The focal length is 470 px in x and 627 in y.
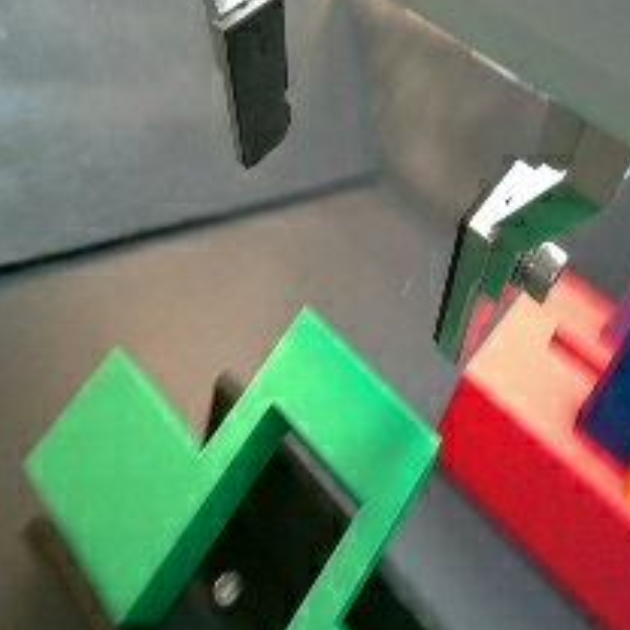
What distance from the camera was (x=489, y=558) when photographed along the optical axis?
0.854 feet

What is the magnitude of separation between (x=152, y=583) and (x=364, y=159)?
1.588 feet

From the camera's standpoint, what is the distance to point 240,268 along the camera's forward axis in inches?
14.33

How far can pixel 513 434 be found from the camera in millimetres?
260

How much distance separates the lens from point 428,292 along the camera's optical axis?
448 mm

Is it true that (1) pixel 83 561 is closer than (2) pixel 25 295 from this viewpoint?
Yes

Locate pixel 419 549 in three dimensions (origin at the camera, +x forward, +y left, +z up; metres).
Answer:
(0.248, -0.056, -0.094)

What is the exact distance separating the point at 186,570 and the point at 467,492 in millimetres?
181

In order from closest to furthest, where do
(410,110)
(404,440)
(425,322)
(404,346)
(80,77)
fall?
(404,440) → (80,77) → (404,346) → (425,322) → (410,110)

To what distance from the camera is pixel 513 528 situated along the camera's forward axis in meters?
0.270

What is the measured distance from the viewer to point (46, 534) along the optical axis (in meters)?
0.153

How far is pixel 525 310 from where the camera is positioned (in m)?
0.356

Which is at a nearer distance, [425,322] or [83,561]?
[83,561]

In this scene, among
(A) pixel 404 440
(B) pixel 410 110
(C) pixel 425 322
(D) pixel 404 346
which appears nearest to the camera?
(A) pixel 404 440

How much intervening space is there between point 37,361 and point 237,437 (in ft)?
0.460

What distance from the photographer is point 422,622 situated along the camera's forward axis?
16.3 cm

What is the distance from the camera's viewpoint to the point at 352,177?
550mm

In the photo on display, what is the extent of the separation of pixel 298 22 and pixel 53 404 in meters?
0.404

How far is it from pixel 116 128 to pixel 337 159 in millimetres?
262

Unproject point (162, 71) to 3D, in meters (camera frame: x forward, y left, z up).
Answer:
(0.367, 0.118, 0.141)

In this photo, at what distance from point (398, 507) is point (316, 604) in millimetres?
33

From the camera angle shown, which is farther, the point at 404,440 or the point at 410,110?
the point at 410,110

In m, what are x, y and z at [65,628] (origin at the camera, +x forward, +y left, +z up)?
(0.171, 0.091, -0.085)
